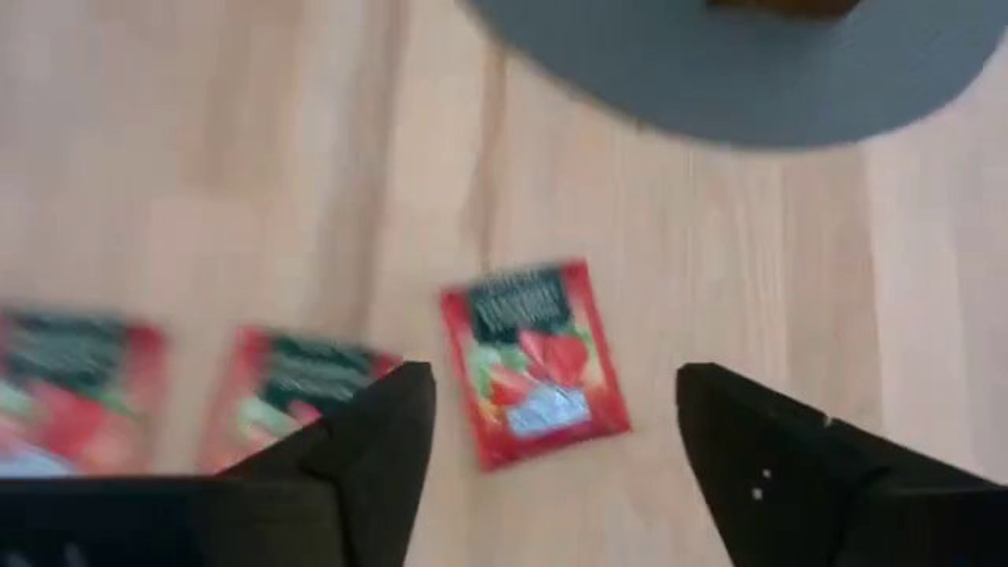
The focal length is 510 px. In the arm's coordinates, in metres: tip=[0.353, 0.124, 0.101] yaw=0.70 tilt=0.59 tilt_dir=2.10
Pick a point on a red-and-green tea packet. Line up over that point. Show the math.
Red-and-green tea packet: pixel (82, 361)
Going straight down, the gripper lands at: (506, 381)
Offset right in the picture ~ -0.160 m
Offset up in the picture ~ 0.007 m
Picture right, in the arm's axes = (cos(yaw), sin(yaw)) = (cos(0.70), sin(0.70)) = (0.765, 0.644)
Picture up, in the arm's axes = (-sin(yaw), cos(yaw)) = (-0.644, 0.765)
Move = offset right * picture right + offset up * picture up = -0.160 * (0.765, 0.644) + 0.007 * (-0.644, 0.765) = (-0.127, -0.098) m
Goal = tip + move = (0.353, 0.124) + (-0.127, -0.098) = (0.226, 0.026) m
Distance to move = sqrt((-0.127)**2 + (-0.098)**2) = 0.160 m
Lined up to begin with (within 0.02 m)? 0.160 >= 0.02, so no
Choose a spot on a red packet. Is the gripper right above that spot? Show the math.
Red packet: pixel (533, 364)
Going straight down, the gripper lands at: (506, 381)
Offset right in the picture ~ 0.011 m
Offset up in the picture ~ 0.007 m
Picture right, in the arm's axes = (cos(yaw), sin(yaw)) = (cos(0.70), sin(0.70)) = (0.765, 0.644)
Picture up, in the arm's axes = (-sin(yaw), cos(yaw)) = (-0.644, 0.765)
Move = offset right * picture right + offset up * picture up = 0.011 * (0.765, 0.644) + 0.007 * (-0.644, 0.765) = (0.004, 0.012) m
Goal = tip + move = (0.353, 0.124) + (0.004, 0.012) = (0.357, 0.136) m
Distance to move = sqrt(0.004**2 + 0.012**2) = 0.013 m
Lined up (within 0.02 m)? 0.013 < 0.02, so yes
